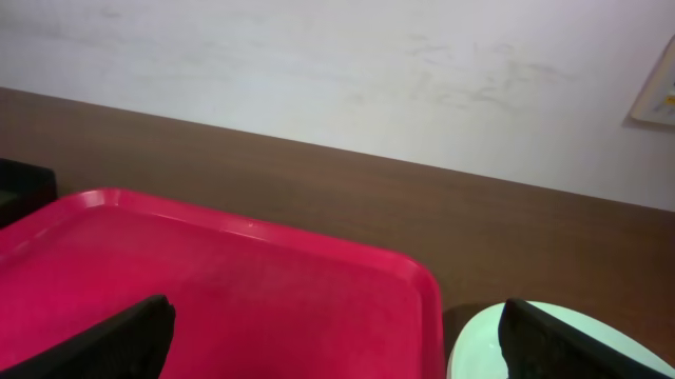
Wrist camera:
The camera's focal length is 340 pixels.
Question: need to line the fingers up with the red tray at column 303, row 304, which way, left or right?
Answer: Left

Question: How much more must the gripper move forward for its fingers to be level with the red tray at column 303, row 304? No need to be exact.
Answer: Approx. 16 centimeters

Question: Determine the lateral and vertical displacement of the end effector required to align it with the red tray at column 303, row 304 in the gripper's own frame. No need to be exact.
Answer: 3 centimeters to the left, 15 centimeters down

